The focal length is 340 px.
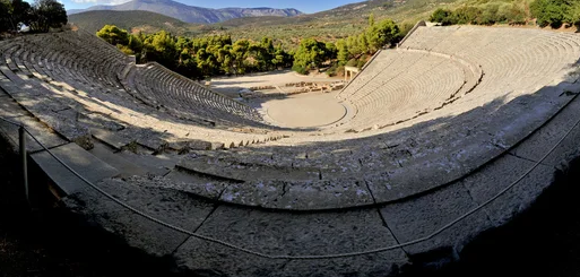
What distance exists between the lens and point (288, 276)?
6.95 feet

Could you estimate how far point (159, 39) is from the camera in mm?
37116

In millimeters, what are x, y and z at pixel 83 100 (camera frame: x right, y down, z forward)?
(-5834, -1086, 9518)

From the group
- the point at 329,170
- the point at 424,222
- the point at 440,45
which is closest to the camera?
the point at 424,222

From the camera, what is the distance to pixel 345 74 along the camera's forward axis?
40203mm

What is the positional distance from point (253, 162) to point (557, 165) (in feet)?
12.0

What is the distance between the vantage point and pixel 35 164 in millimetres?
3946

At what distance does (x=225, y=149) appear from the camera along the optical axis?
22.3 feet

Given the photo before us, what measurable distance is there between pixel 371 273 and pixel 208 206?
1571 millimetres

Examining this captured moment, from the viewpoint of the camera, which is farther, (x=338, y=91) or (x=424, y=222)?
(x=338, y=91)

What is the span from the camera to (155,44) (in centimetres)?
3678

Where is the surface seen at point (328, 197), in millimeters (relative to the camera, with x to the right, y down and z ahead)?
(348, 533, 3061)

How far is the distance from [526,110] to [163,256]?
6558mm

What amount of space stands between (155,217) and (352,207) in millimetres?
1667

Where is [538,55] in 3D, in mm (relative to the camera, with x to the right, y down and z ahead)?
(12777, -4244, 17207)

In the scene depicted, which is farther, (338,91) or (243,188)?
(338,91)

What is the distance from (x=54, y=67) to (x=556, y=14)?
33.6m

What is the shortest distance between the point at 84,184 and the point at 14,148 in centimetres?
200

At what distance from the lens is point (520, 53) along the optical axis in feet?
64.9

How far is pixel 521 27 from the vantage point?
3047 cm

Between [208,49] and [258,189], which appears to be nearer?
[258,189]

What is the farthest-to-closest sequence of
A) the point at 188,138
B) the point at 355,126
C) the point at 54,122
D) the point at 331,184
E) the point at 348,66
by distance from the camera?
the point at 348,66
the point at 355,126
the point at 188,138
the point at 54,122
the point at 331,184

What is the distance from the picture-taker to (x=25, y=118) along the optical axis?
6110 millimetres
